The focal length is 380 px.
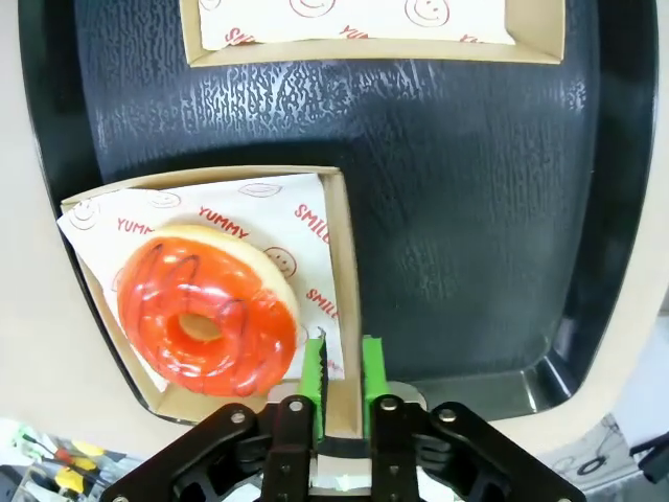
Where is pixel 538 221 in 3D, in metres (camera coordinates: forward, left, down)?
(0.171, -0.099, -0.019)

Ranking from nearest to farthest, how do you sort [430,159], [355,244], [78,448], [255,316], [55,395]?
[255,316]
[430,159]
[355,244]
[55,395]
[78,448]

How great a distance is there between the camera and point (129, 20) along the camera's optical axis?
12.7cm

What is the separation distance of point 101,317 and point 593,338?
0.273 m

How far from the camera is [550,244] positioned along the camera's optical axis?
17.7cm

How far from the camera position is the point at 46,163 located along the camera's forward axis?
0.452 feet

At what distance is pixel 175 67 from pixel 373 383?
0.149 m

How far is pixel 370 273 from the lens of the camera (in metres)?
0.187

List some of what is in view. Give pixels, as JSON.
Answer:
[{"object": "glossy red donut", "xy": [204, 315]}, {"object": "paper-lined cardboard box", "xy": [342, 246]}]

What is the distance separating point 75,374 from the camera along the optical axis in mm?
246

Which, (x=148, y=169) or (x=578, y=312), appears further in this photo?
(x=578, y=312)

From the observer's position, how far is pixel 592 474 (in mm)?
2003

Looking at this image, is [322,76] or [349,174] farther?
[349,174]

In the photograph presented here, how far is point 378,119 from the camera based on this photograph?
0.496 feet

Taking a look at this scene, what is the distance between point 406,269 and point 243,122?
10.3cm

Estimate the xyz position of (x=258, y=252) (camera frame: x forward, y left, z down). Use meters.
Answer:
(0.139, 0.030, -0.003)

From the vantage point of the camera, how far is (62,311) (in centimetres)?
21.4

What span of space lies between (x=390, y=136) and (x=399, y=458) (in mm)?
124
